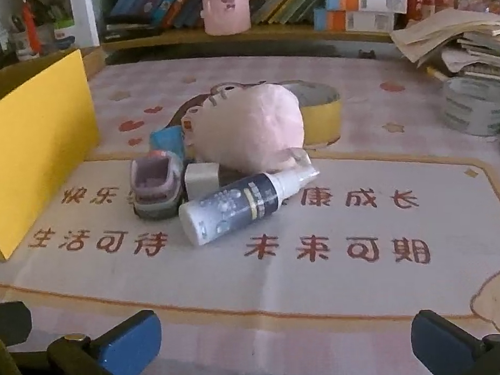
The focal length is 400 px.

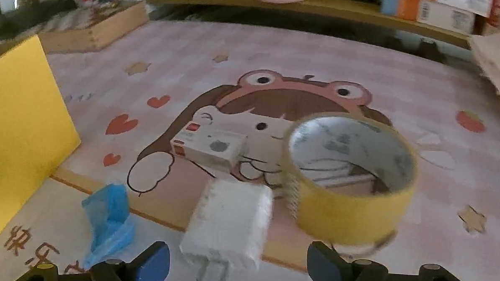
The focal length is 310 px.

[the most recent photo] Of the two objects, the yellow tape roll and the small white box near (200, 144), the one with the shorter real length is the small white box.
